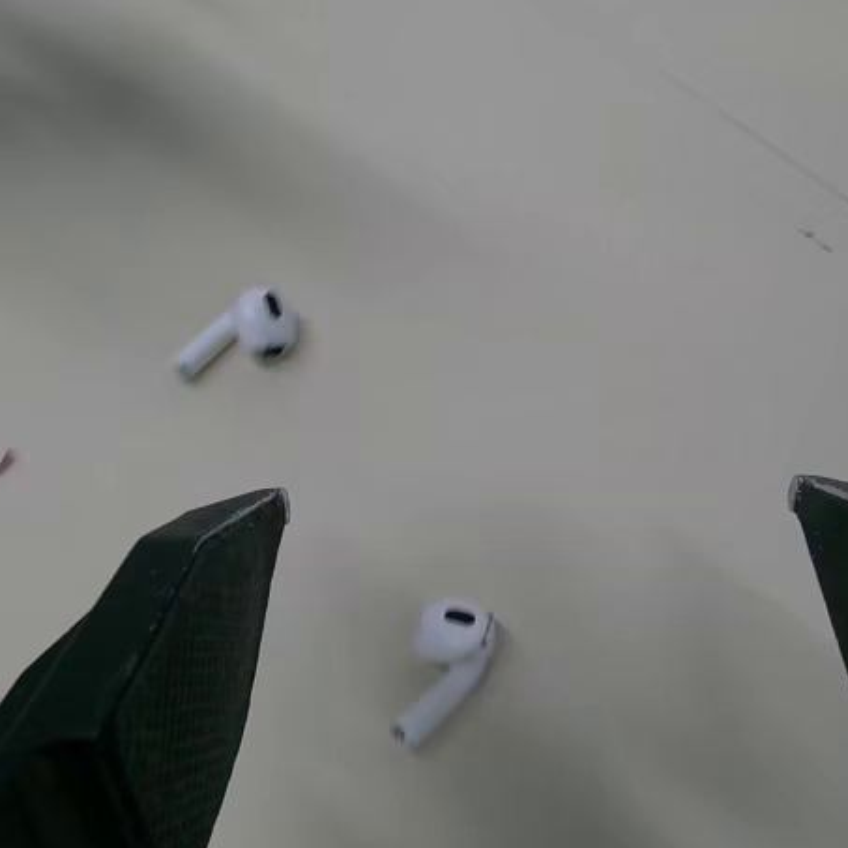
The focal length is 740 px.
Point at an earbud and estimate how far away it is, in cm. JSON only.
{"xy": [455, 637], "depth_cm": 15.7}
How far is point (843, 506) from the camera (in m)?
0.089
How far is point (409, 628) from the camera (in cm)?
15.6
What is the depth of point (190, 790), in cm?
6.9
